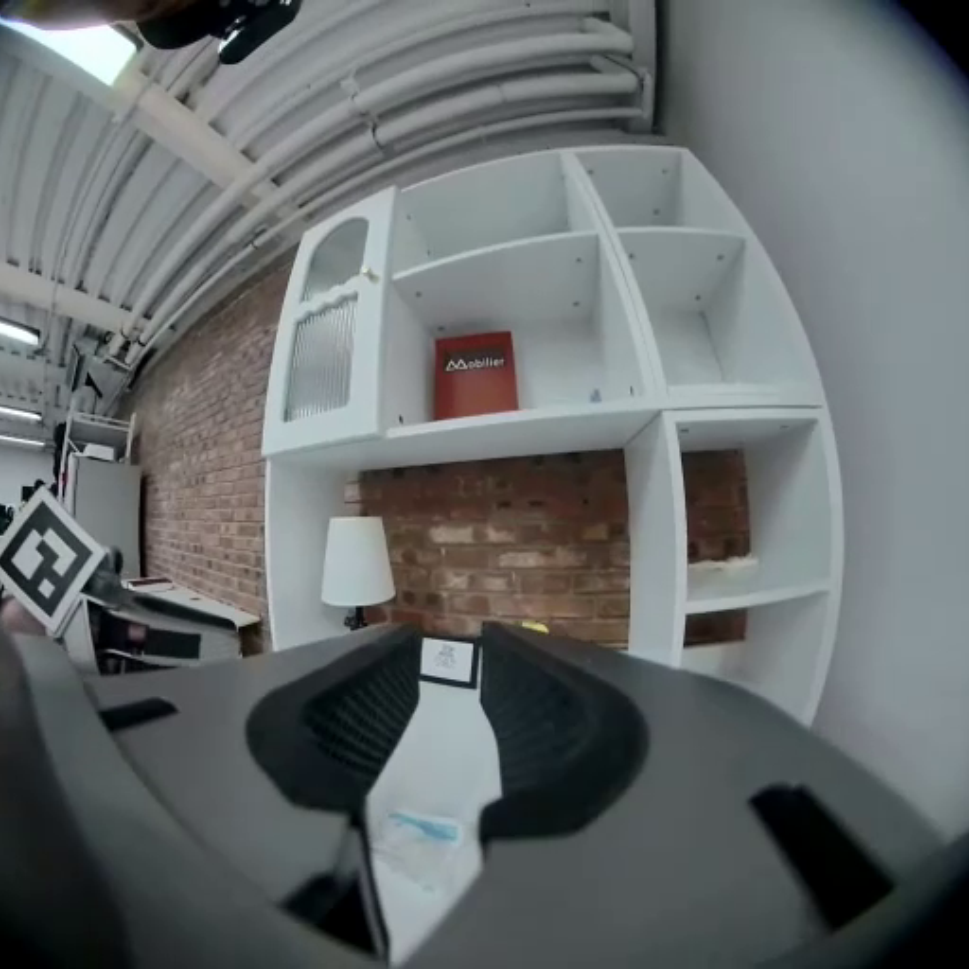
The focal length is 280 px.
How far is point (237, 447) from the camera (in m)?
1.080
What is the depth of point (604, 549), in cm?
59.2
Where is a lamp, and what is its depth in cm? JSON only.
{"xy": [356, 580], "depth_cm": 52.9}
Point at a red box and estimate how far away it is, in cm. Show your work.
Pixel: (474, 368)
Opposite edges: (436, 379), (513, 371)
Span in the image = √((513 - 436)² + (379 - 371)²) = 77 px
Actual span ≈ 16.4 cm
Depth = focal length · actual span / span in the image = 280 · 16.4 / 77 = 59.6 cm
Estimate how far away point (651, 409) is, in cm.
32.3
